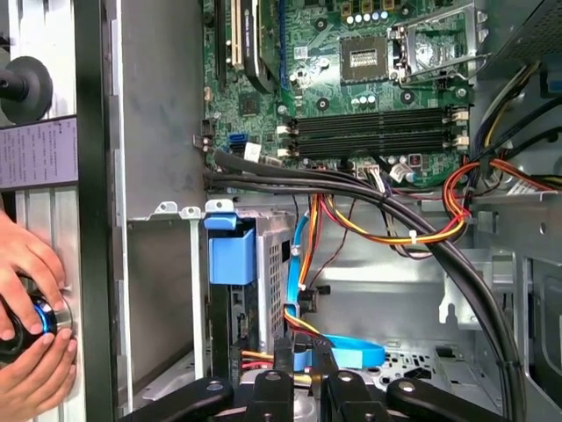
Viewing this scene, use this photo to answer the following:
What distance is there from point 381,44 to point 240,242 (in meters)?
0.230

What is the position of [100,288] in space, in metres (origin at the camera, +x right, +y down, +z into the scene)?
(-0.104, 0.042, 0.198)

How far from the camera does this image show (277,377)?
10.9cm

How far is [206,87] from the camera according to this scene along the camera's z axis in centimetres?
34.6

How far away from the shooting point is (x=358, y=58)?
1.026 feet

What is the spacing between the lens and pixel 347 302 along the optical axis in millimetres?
337

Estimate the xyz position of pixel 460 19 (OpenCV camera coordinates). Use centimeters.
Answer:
(15.2, -16.5, 29.1)

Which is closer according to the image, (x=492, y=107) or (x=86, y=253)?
(x=86, y=253)

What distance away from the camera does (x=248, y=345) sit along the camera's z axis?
20.1 cm

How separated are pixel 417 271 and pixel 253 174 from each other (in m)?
0.177

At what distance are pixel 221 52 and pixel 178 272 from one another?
0.710ft

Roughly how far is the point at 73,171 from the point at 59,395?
0.851 feet

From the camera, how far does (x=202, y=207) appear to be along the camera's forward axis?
35.1 cm

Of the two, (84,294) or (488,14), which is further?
(488,14)

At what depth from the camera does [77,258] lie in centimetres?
41.2

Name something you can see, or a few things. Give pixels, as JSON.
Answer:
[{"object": "blue SATA cable", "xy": [338, 352]}]

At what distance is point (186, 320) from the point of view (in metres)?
0.310

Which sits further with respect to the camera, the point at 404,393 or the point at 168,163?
the point at 168,163
